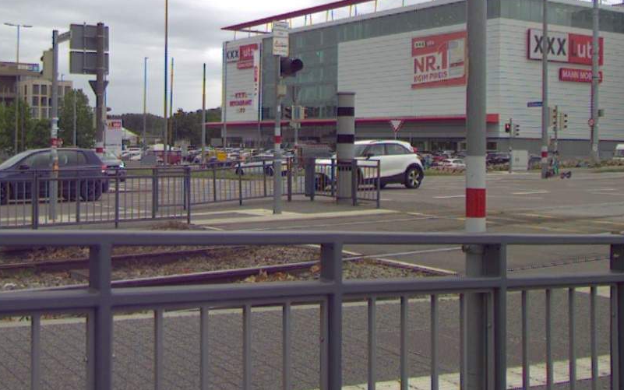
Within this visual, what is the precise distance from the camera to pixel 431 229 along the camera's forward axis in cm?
1242

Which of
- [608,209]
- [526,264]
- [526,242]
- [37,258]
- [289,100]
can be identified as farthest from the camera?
[289,100]

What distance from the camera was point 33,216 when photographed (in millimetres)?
13265

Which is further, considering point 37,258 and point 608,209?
point 608,209

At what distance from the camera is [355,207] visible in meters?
15.6

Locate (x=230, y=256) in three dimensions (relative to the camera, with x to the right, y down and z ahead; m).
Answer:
(-1.06, 0.77, 9.93)

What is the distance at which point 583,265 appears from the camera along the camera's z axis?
31.1 feet

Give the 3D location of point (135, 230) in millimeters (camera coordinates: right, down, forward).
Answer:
(-2772, 558, 11858)

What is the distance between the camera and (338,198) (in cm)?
1775

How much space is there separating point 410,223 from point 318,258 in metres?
4.10

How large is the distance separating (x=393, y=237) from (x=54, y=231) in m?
5.00

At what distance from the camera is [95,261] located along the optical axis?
9.09 m

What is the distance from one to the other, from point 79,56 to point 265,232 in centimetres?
1976

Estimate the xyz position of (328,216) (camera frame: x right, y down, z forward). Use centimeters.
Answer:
(24, 37, 1397)

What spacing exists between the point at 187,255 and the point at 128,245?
4.12ft

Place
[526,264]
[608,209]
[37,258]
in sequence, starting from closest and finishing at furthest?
[37,258]
[526,264]
[608,209]

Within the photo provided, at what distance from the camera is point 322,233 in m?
11.7

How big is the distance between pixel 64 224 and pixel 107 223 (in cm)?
69

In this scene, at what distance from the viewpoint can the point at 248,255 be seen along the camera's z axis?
10.0 meters

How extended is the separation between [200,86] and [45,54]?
58183 mm

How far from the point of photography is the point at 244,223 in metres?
12.7

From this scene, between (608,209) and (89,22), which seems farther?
(89,22)

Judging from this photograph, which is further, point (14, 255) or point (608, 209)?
point (608, 209)
